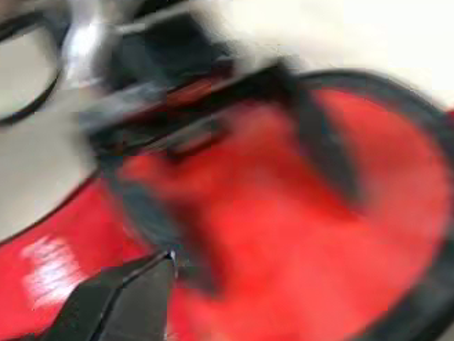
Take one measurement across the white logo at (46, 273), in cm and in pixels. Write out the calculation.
Physical size ≈ 2.3 cm
Edge pixels: (25, 284), (74, 259)
Size in pixels = √((74 - 25)² + (284 - 259)²) = 55 px
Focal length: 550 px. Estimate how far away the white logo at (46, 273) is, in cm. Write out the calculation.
Depth = focal length × physical size / size in pixels = 550 × 2.3 / 55 = 23.0 cm
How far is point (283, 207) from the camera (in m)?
0.24
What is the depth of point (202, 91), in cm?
22.3
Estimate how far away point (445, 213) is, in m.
0.23
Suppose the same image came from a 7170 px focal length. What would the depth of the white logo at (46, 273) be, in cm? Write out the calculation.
Depth = focal length × physical size / size in pixels = 7170 × 2.3 / 55 = 299.8 cm
